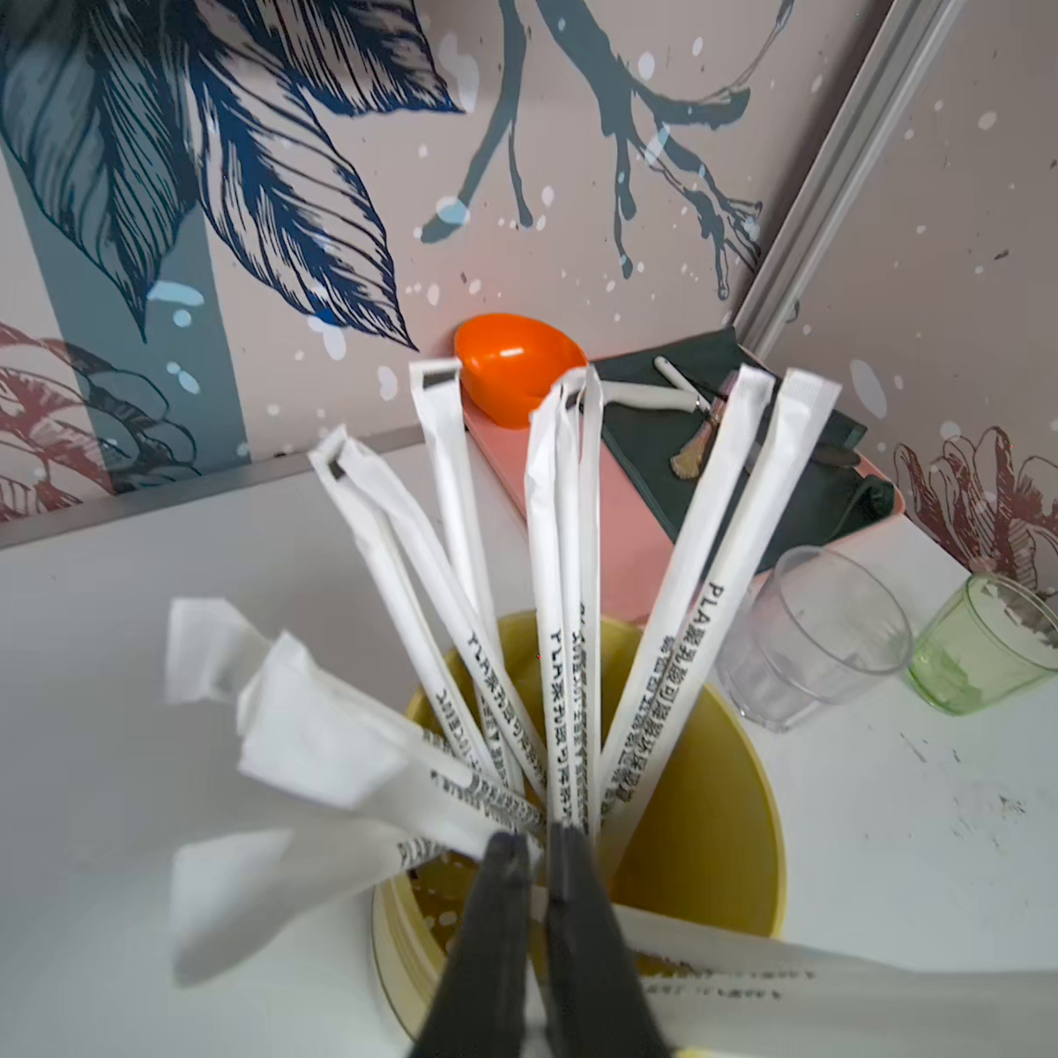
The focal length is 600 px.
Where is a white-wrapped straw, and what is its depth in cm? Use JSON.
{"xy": [804, 394], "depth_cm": 16.1}
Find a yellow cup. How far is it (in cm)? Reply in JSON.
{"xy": [704, 861], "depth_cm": 20.2}
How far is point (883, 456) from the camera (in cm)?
65.8
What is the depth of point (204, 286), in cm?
36.9
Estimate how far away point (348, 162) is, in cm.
37.5
